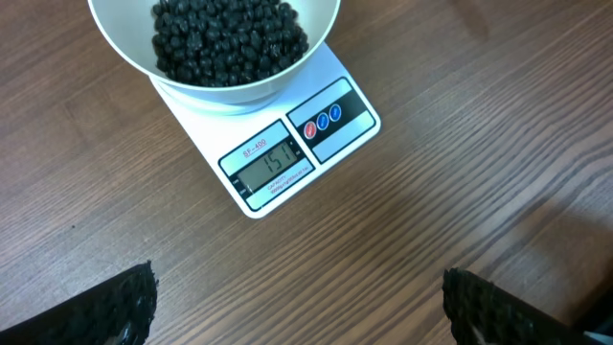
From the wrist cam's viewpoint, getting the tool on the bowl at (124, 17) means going up.
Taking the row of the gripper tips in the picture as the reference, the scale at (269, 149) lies above it.
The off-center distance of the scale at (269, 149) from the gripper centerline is 0.033 m left.
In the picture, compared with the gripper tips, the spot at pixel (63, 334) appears lower.
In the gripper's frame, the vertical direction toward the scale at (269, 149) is down.
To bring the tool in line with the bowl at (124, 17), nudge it left.
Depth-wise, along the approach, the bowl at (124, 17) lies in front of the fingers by 0.176 m.
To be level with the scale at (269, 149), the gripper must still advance 0.183 m.
